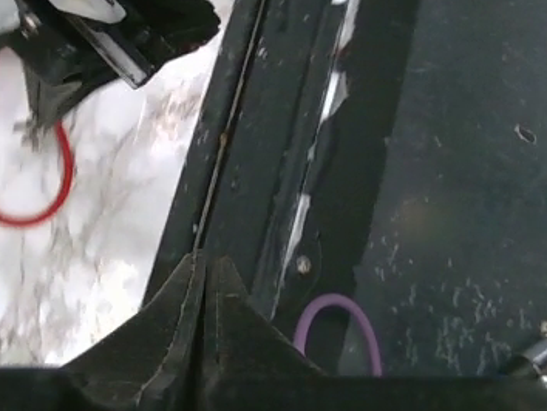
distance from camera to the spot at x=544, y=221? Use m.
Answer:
The camera is 0.541 meters from the spot at x=544, y=221.
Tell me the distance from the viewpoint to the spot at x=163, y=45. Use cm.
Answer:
I'd say 19.2 centimeters.
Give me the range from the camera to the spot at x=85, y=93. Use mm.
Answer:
Approximately 278 millimeters.
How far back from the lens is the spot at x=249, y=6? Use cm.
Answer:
Roughly 42.6 centimeters from the viewpoint.
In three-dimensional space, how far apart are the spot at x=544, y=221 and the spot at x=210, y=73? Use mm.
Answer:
Estimated: 324 millimeters.
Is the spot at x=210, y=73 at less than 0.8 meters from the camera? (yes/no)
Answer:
yes
